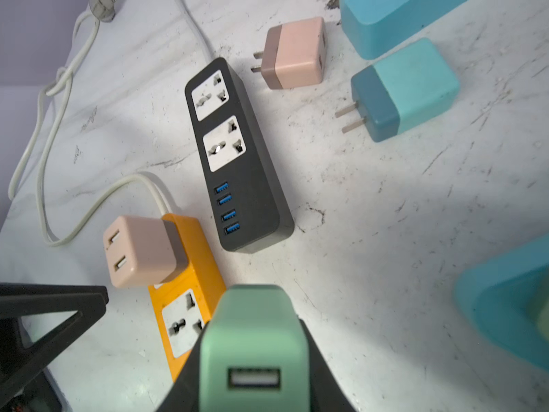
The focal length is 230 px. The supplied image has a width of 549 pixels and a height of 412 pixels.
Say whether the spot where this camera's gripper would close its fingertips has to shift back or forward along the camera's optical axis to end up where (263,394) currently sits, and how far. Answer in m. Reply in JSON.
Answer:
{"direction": "back", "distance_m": 0.036}

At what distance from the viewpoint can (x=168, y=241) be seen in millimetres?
165

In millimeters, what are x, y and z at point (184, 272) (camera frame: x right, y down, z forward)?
(-70, 48, 173)

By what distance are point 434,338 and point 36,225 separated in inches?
20.14

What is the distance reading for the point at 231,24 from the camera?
24.5 cm

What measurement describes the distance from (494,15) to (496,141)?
0.079 metres

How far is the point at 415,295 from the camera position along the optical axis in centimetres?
14.6

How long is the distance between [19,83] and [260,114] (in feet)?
1.749

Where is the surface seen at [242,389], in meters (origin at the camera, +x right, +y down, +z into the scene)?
(-0.008, 0.043, 0.058)

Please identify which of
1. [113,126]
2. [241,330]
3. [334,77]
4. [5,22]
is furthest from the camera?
[5,22]

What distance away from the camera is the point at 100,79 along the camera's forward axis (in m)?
0.341

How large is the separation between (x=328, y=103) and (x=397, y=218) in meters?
0.096

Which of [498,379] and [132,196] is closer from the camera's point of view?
[498,379]

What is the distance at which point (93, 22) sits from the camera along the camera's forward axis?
1.259 feet

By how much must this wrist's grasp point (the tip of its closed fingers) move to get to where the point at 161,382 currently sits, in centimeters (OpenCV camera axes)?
(-9.0, 9.8, 10.4)

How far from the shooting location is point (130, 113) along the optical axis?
290 millimetres

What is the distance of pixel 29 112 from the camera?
1.363 feet

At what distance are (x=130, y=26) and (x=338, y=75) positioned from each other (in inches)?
13.74

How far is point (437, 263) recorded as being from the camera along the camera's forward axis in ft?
0.476

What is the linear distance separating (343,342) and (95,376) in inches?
10.14

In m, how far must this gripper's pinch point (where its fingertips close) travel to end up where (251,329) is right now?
0.038

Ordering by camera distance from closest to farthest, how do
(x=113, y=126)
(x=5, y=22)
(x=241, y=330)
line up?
(x=241, y=330)
(x=113, y=126)
(x=5, y=22)

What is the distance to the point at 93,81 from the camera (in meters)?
0.349

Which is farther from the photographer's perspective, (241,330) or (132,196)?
(132,196)

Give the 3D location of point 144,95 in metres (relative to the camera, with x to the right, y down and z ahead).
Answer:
(-0.171, -0.136, 0.285)

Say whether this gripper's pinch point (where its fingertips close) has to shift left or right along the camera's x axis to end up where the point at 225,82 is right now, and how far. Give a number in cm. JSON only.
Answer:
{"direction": "left", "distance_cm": 3.2}
